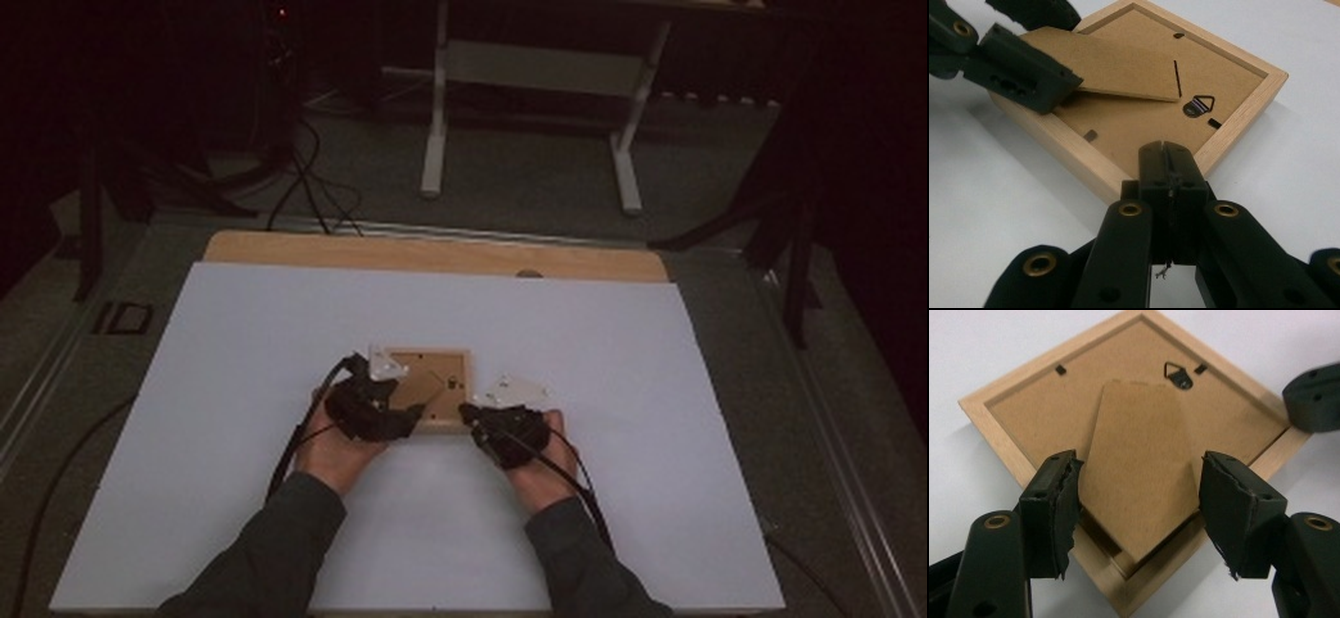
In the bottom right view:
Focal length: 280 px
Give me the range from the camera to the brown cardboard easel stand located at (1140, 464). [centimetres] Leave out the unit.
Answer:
10.0
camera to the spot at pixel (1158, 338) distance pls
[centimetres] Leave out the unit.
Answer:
15.9
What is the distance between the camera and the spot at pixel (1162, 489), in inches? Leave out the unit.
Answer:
3.8
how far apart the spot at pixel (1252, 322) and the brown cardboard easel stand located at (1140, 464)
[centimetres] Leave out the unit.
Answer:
17.6
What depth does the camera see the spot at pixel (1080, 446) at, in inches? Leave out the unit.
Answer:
4.7
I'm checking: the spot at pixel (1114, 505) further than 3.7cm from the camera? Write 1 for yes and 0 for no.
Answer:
1
